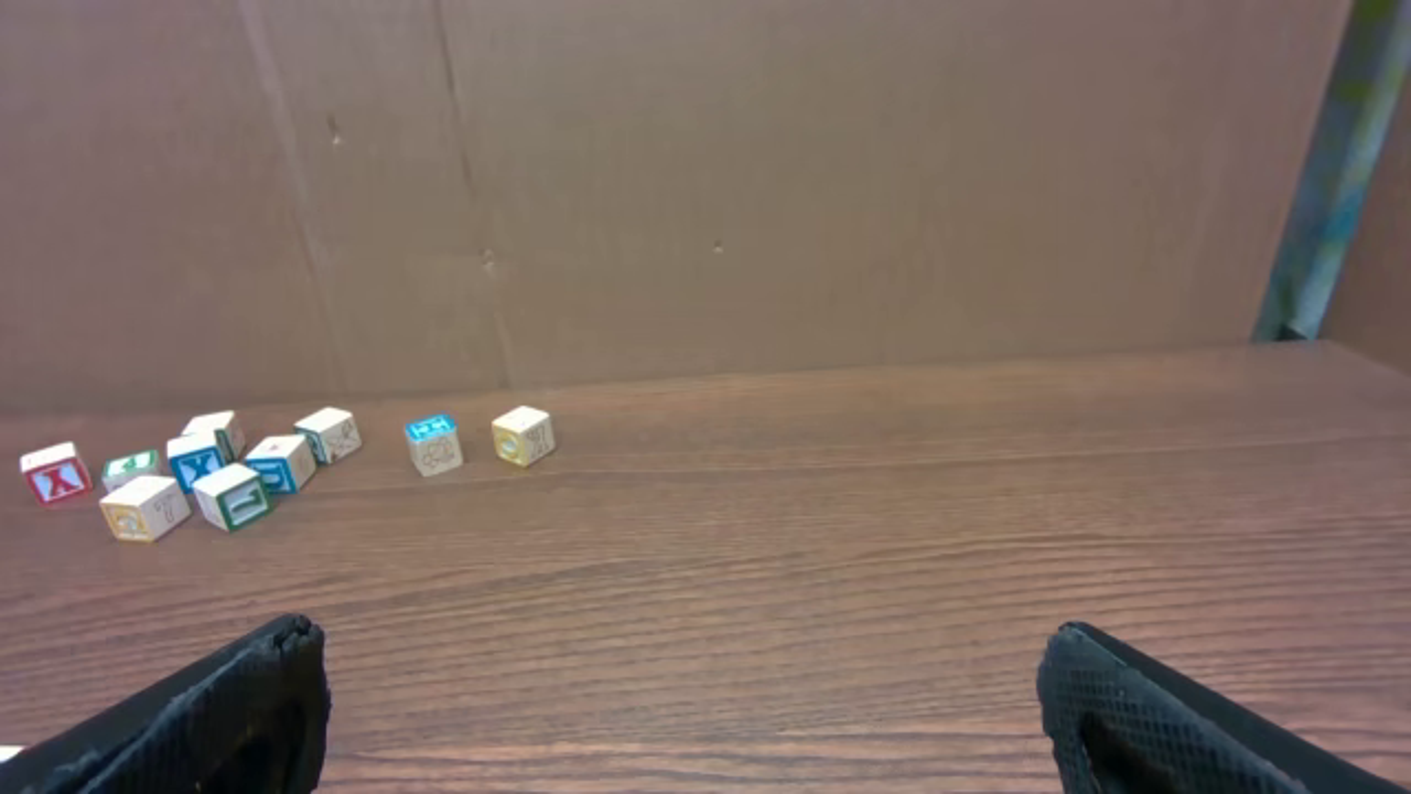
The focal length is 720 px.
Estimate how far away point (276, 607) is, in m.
0.390
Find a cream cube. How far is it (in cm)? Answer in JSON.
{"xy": [144, 508], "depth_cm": 44.9}
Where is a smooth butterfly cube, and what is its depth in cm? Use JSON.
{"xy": [433, 442], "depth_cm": 50.1}
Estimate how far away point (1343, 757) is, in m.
0.271
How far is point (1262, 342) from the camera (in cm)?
62.7
